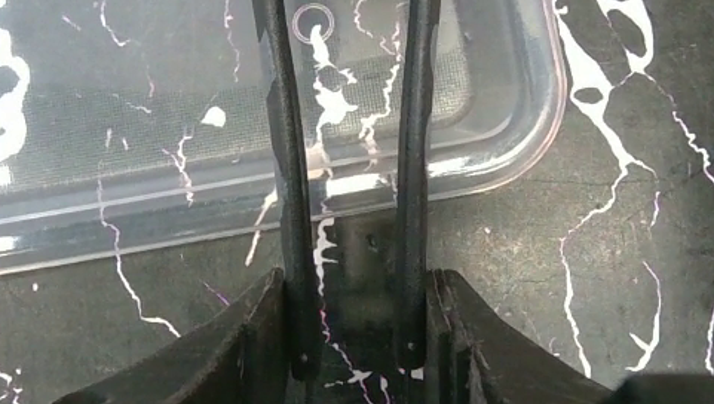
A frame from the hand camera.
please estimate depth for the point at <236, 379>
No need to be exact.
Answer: Approximately 4 inches
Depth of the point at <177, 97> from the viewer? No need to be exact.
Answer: Approximately 7 inches
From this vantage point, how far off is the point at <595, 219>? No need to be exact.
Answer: Approximately 6 inches
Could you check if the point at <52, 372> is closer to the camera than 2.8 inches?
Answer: No
